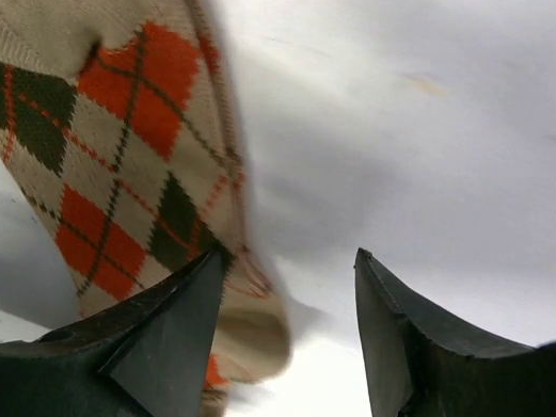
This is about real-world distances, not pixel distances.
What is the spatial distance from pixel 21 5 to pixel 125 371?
98 millimetres

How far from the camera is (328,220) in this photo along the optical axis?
0.494ft

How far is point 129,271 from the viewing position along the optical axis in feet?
0.57

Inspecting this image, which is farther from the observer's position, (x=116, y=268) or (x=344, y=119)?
(x=116, y=268)

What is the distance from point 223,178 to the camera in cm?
14.0

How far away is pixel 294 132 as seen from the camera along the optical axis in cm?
13.1

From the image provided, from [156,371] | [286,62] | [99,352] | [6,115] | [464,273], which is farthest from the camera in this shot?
[464,273]

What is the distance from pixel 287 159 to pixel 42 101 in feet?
0.26

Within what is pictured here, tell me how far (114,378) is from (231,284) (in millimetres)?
104

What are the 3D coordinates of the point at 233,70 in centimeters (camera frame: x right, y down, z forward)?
(-1.3, -4.0, 12.1)

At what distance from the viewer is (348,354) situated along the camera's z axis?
200mm

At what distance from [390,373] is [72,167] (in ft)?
0.40

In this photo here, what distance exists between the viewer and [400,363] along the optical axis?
0.08 m

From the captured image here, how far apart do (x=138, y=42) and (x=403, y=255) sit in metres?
0.11

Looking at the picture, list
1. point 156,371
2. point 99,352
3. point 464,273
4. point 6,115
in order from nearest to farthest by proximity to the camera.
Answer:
point 99,352, point 156,371, point 6,115, point 464,273

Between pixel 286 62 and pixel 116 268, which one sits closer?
pixel 286 62

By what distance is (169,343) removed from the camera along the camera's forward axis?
9.4 centimetres

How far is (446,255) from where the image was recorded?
0.15 m

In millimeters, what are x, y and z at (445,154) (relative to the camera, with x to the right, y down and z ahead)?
(53, -17, 129)

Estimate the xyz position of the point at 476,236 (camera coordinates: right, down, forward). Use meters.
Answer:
(0.072, 0.010, 0.148)

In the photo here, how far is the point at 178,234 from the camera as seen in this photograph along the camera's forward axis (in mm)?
157

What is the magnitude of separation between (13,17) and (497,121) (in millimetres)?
138
